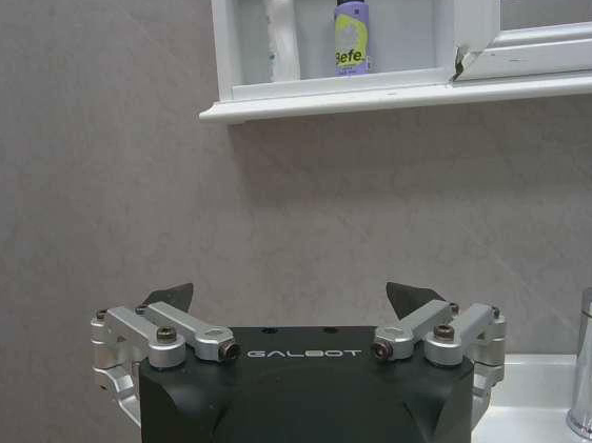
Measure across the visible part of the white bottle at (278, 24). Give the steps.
Physical size ≈ 3.7 cm
Edge pixels: (267, 25), (295, 23)
Size in the image = √((295 - 267)² + (25 - 23)²) = 28 px
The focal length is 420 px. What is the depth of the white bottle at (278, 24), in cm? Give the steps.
Depth = focal length · physical size / size in the image = 420 · 3.7 / 28 = 55.5 cm
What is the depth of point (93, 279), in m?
0.690
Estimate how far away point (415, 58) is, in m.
0.571
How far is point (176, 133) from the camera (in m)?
0.636
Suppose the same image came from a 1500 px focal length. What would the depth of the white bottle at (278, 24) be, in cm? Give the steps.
Depth = focal length · physical size / size in the image = 1500 · 3.7 / 28 = 198.2 cm
